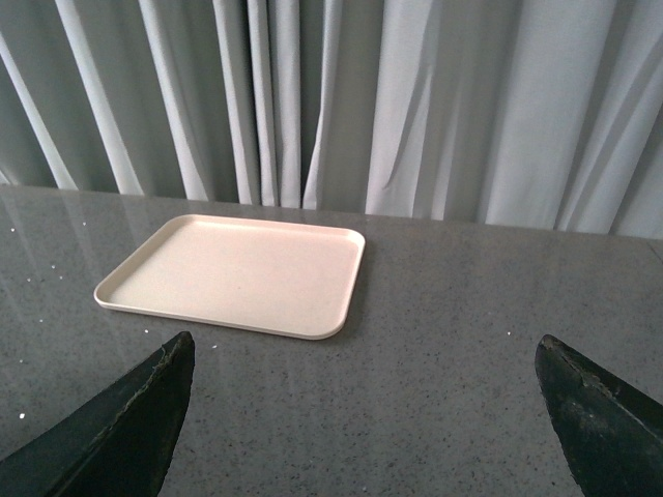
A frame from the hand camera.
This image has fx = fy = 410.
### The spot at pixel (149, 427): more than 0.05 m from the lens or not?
Yes.

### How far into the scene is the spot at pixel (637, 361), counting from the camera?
0.403 m.

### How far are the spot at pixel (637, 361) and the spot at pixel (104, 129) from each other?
0.797 m.

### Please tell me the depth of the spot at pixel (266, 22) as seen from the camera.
0.541 m.

